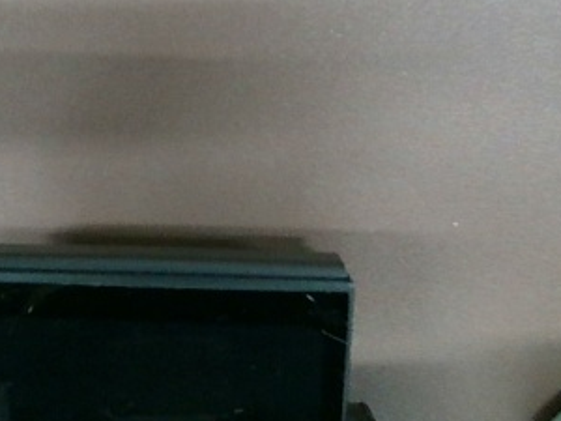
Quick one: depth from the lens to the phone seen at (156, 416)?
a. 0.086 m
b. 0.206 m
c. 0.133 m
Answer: c
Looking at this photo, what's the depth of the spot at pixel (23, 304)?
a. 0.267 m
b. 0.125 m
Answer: b
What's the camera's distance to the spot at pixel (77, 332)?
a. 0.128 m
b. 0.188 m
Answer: a
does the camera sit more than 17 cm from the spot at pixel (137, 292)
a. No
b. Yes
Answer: a
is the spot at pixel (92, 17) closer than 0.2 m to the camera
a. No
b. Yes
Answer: b
